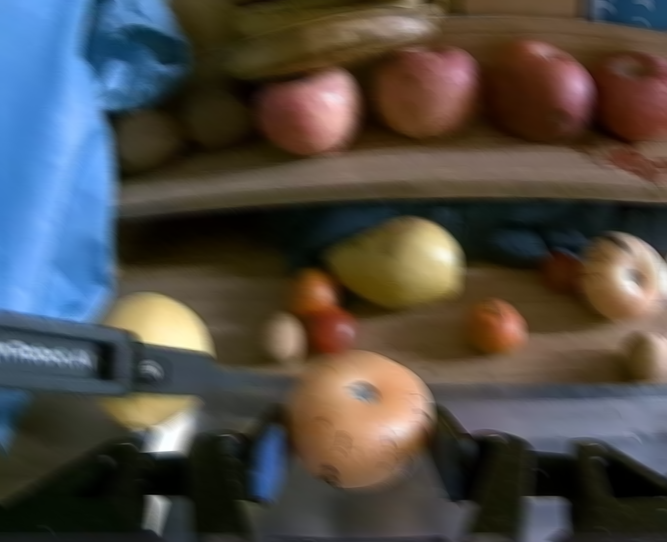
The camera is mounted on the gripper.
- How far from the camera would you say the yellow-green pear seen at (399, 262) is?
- The camera is 23.5 centimeters from the yellow-green pear seen at (399, 262).
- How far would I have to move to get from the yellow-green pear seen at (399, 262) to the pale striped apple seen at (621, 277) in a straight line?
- I get 12.1 centimeters.
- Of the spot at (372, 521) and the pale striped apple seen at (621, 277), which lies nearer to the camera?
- The spot at (372, 521) sits closer.
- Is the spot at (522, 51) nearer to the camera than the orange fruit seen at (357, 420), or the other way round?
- Looks like the orange fruit seen at (357, 420).
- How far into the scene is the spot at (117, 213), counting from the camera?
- Approximately 30.7 centimeters.
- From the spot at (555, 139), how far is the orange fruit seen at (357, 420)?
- 21.7 centimeters
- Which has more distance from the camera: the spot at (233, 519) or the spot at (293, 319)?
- The spot at (293, 319) sits farther back.
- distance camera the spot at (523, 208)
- 24.7 centimeters from the camera.
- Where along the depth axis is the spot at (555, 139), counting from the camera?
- Looks like 24.4 centimeters.
